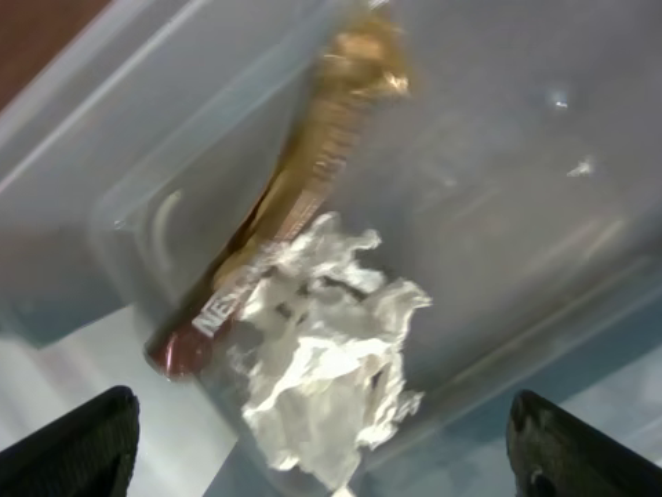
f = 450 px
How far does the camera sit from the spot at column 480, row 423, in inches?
Around 8.7 in
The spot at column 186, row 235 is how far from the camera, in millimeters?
Around 219 mm
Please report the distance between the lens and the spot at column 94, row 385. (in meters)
Around 0.156 m
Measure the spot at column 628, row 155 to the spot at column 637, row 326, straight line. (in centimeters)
Around 7.8 cm
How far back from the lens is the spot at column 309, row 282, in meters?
Around 0.188 m
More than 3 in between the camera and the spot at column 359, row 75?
Yes
